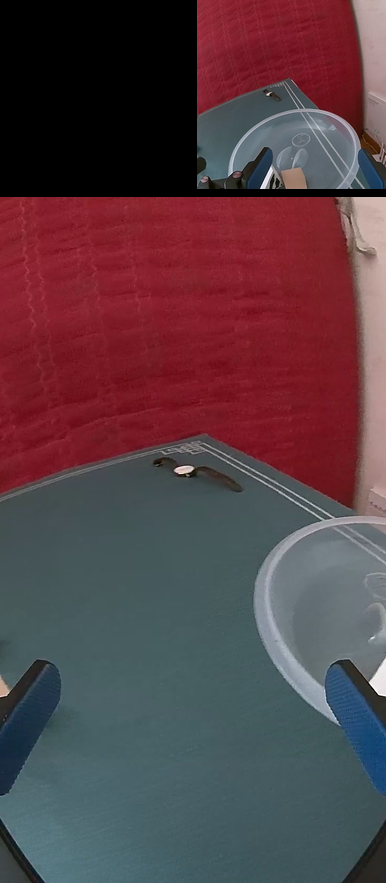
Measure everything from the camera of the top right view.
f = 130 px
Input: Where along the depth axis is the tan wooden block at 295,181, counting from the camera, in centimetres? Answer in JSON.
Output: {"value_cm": 14.3}
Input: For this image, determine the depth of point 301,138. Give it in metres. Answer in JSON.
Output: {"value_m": 0.241}
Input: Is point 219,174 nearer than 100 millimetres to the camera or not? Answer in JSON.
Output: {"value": false}
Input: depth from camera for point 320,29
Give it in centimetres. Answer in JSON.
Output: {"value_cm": 66.2}
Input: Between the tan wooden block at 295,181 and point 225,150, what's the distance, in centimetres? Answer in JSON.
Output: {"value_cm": 22.3}
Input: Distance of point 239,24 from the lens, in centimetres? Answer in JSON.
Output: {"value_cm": 58.9}
